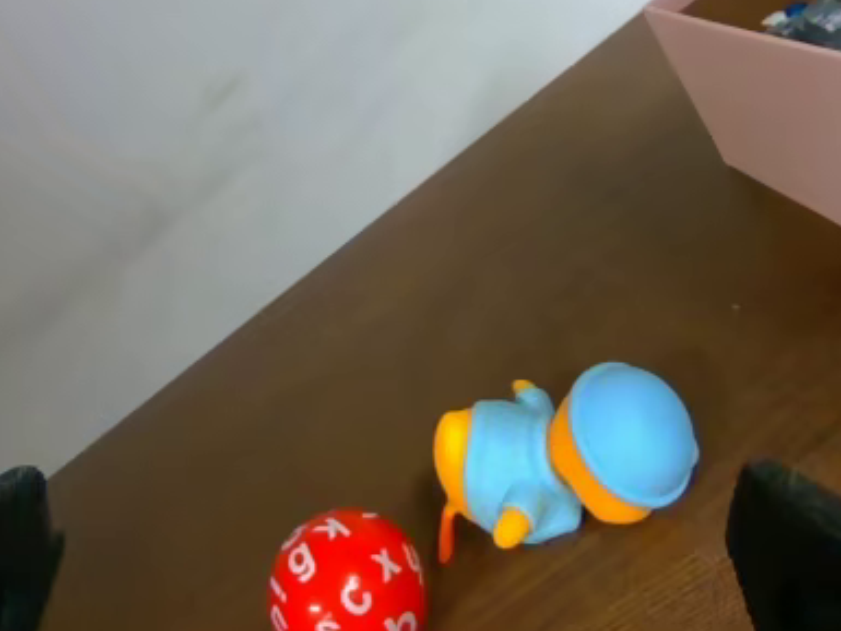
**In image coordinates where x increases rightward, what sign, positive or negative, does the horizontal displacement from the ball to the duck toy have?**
Positive.

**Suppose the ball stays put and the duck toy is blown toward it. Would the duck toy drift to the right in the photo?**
No.

